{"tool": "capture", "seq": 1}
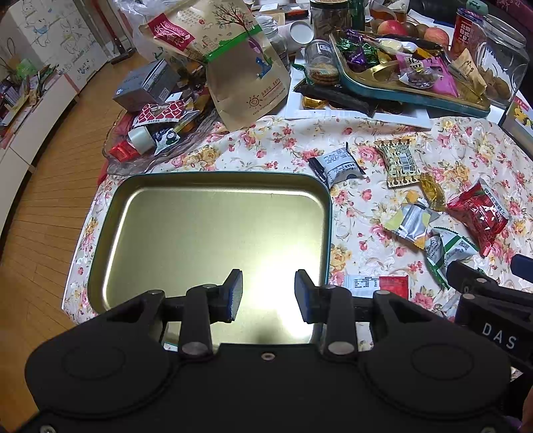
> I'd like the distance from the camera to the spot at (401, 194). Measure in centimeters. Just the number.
27.4
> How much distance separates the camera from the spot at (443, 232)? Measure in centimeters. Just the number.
21.7
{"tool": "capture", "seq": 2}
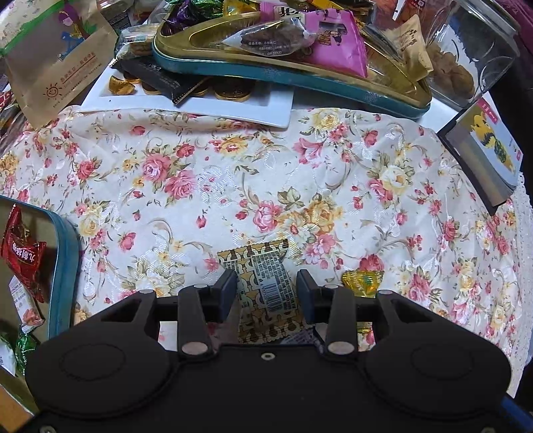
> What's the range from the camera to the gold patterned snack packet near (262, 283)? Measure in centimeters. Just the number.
15.8
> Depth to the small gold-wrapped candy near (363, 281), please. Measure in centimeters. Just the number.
17.2
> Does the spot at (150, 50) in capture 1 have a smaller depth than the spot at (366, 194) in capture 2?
Nope
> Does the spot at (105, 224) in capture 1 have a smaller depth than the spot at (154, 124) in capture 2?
Nope
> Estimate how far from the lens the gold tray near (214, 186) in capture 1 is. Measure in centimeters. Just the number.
31.9
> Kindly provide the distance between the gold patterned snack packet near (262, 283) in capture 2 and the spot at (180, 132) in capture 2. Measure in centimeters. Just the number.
14.7
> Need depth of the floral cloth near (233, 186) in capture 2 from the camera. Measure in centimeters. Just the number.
19.5
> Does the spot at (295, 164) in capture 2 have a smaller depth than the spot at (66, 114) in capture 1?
Yep
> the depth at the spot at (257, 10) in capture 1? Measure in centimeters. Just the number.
49.1
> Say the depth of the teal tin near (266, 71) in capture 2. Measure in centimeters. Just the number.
18.0
